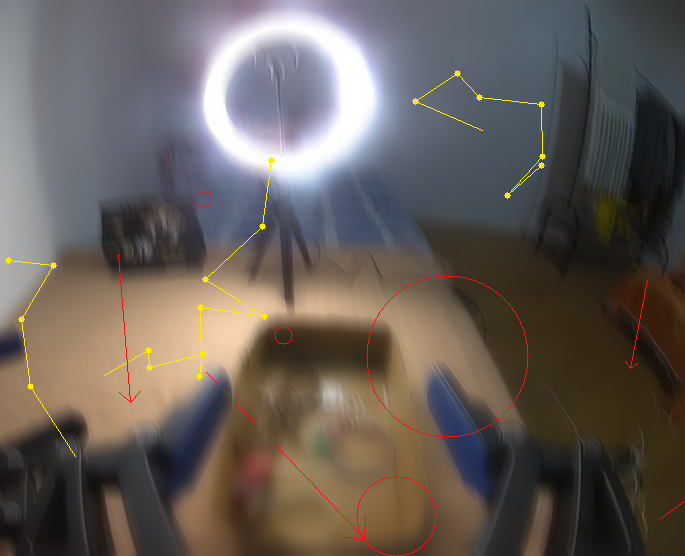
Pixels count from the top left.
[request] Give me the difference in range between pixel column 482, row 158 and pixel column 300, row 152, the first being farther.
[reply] Around 1215 millimetres
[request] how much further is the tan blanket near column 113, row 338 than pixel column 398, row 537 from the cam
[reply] Around 184 millimetres
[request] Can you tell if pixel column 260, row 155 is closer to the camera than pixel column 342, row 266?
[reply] Yes
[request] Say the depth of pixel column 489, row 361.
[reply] Around 430 millimetres
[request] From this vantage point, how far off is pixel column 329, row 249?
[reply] Around 690 millimetres
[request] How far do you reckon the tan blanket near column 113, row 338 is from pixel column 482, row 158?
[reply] Around 1969 millimetres
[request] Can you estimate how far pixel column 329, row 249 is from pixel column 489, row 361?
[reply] Around 420 millimetres
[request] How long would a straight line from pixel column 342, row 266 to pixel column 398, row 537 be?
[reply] Around 511 millimetres
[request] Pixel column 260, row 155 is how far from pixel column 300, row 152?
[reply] Around 66 millimetres
